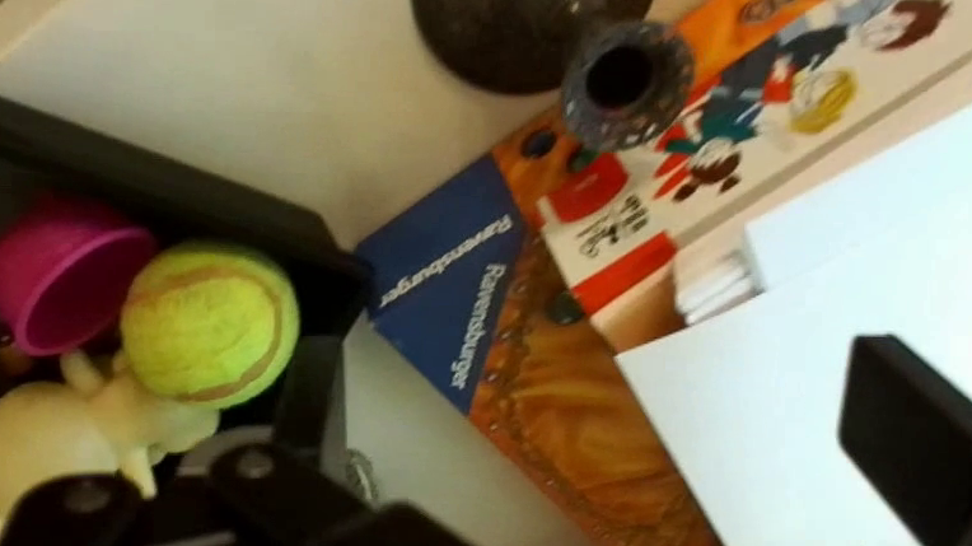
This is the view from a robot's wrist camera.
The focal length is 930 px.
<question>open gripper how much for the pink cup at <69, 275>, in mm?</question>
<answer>55mm</answer>
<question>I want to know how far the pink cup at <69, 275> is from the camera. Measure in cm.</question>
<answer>33.4cm</answer>
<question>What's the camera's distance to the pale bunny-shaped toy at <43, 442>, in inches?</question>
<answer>14.1in</answer>
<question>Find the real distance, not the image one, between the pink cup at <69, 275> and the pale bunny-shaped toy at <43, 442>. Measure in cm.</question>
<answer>7.1cm</answer>
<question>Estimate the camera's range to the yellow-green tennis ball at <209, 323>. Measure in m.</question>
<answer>0.318m</answer>
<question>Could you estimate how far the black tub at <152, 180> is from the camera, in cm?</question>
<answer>31.2cm</answer>
